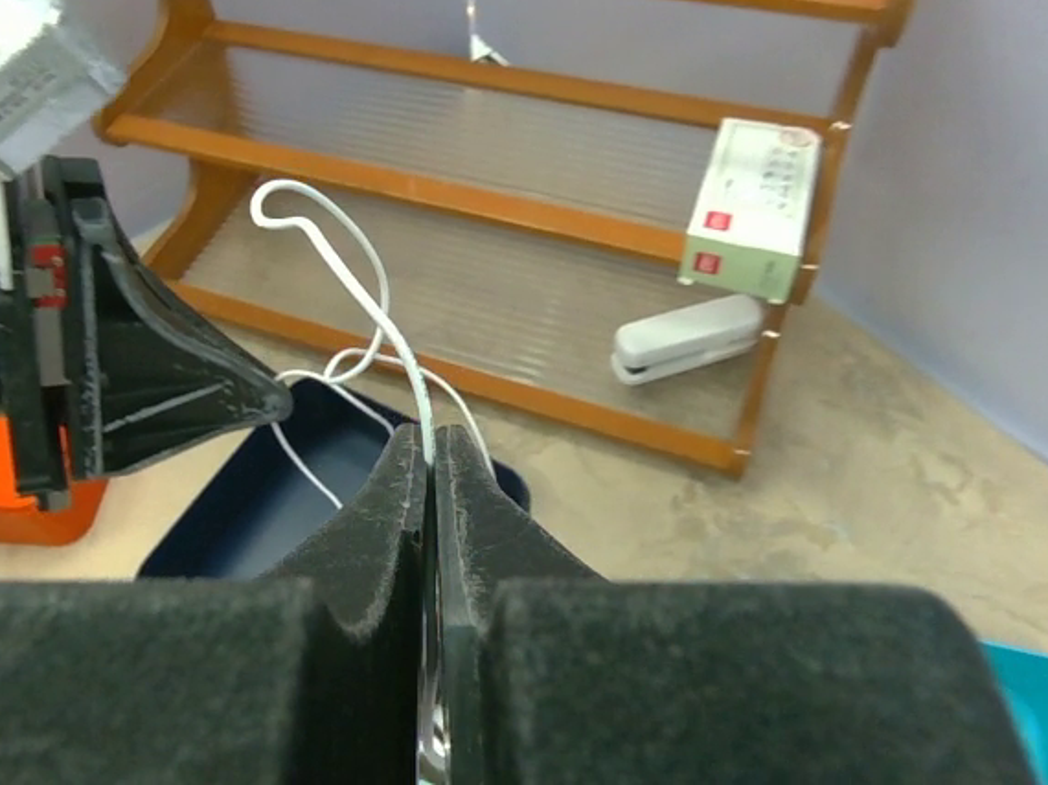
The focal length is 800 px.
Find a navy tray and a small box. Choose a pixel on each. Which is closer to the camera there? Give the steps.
Navy tray: at (260, 508), depth ≈ 55.5 cm
Small box: at (758, 186), depth ≈ 42.2 cm
Depths: 42.2 < 55.5
Closer: small box
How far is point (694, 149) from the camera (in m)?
0.506
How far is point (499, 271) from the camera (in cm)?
66.0
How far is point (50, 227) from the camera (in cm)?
22.3
